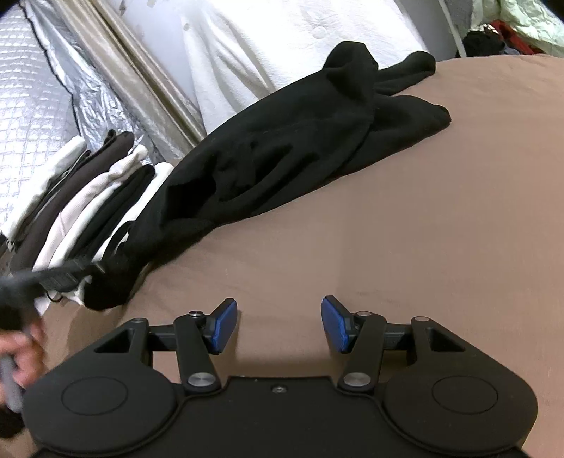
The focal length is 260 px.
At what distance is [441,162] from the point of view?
0.554 ft

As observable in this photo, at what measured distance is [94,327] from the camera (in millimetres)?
274

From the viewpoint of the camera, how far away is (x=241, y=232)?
9.65 inches

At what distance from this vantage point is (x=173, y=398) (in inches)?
1.89

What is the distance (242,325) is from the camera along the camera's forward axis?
0.162m

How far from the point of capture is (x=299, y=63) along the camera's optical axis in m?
0.580

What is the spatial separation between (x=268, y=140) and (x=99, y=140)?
3.867ft

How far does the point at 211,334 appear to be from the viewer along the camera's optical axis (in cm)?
9.2

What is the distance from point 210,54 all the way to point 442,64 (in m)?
0.716

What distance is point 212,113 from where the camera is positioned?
0.861 metres

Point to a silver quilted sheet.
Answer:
(31, 105)

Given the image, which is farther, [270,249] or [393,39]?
[393,39]

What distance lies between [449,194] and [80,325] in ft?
1.584

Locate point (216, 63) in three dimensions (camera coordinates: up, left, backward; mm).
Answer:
(607, 204, -696)

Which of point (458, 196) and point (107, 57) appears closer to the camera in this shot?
point (458, 196)

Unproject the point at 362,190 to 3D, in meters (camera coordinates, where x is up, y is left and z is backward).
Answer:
(0.045, -0.067, -0.197)

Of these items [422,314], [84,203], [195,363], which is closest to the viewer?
[195,363]

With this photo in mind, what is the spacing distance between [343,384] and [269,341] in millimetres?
94
